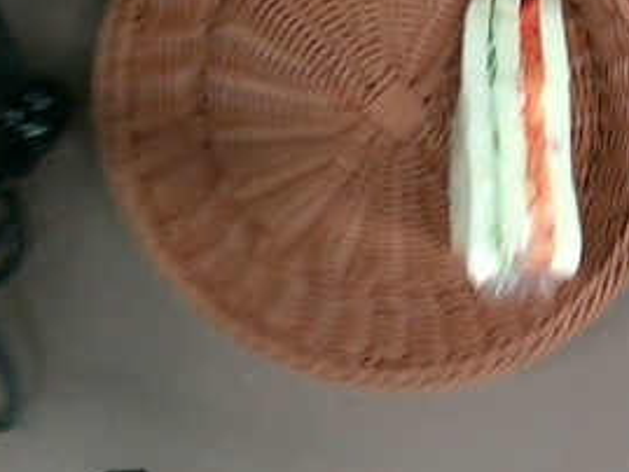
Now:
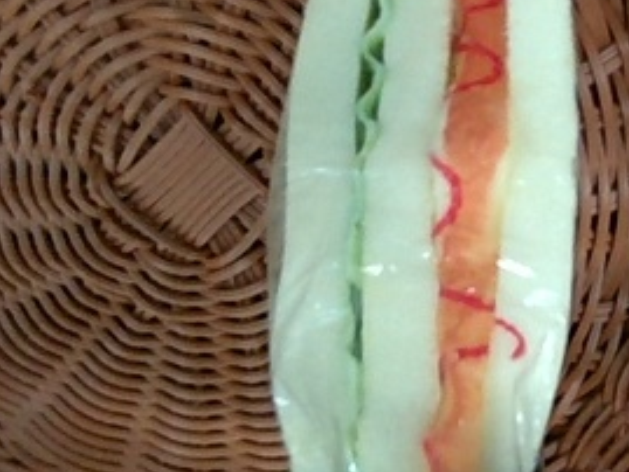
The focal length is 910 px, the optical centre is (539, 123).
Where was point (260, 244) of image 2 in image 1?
[424, 139]
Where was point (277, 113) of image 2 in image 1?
[436, 81]
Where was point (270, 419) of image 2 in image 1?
[419, 227]
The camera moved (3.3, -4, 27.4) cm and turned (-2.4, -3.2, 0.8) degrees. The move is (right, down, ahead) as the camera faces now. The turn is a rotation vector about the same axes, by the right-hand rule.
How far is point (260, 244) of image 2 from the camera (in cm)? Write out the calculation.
In image 1: (424, 139)
Lens distortion: small
Without the rotation = (424, 139) rotated by (2.4, 3.2, -0.8) degrees = (475, 102)
Disparity in x = 475 − 260 = 215 px
Pixels from centre = 475 − 539 = -64 px
Depth = (focal length × move right − pixels from centre × move ahead) ÷ disparity = (910 × 3.3 − (-64) × 27.4) ÷ 215 = (3003 − (-1753.6)) ÷ 215 = 4756.6 ÷ 215 = 22.1 cm
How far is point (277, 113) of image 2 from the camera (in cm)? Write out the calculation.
In image 1: (436, 81)
Lens distortion: small
Without the rotation = (436, 81) rotated by (2.4, 3.2, -0.8) degrees = (486, 44)
Disparity in x = 486 − 277 = 209 px
Pixels from centre = 486 − 539 = -53 px
Depth = (focal length × move right − pixels from centre × move ahead) ÷ disparity = (910 × 3.3 − (-53) × 27.4) ÷ 209 = (3003 − (-1452.2)) ÷ 209 = 4455.2 ÷ 209 = 21.3 cm
